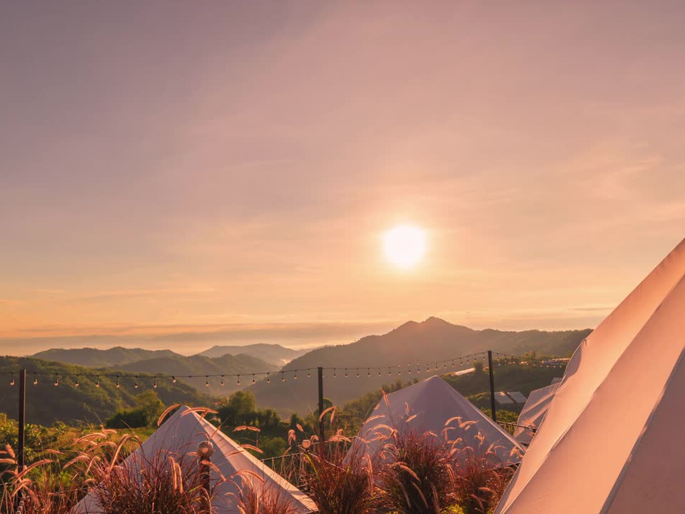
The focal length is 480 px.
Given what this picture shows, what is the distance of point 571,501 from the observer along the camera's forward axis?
2389 millimetres

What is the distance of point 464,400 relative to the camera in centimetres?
1143

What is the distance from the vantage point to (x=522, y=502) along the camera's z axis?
270 centimetres

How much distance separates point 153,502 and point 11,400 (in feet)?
297

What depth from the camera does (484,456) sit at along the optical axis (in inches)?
316

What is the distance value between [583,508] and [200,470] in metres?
2.86

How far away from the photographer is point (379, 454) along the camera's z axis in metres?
6.47

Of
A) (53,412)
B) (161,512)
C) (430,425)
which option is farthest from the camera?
(53,412)

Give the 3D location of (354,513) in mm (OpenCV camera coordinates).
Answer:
(116, 2773, 5186)

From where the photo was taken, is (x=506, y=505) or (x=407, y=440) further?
(x=407, y=440)

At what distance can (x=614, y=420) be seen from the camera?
2.48 m

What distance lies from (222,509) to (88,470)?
3282mm

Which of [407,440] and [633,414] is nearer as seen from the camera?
[633,414]

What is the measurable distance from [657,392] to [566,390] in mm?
1660

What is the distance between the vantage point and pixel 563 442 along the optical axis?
2.71 m

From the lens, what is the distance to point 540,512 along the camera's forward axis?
2547 mm

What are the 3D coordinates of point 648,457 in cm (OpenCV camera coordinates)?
(134, 88, 218)

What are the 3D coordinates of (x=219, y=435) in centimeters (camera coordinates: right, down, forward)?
(-177, 255, 675)

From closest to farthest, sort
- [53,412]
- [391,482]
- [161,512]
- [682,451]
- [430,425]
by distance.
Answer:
[682,451]
[161,512]
[391,482]
[430,425]
[53,412]

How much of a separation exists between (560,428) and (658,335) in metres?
1.01

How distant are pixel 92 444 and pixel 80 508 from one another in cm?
57

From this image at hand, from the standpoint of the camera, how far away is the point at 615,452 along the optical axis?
232 centimetres
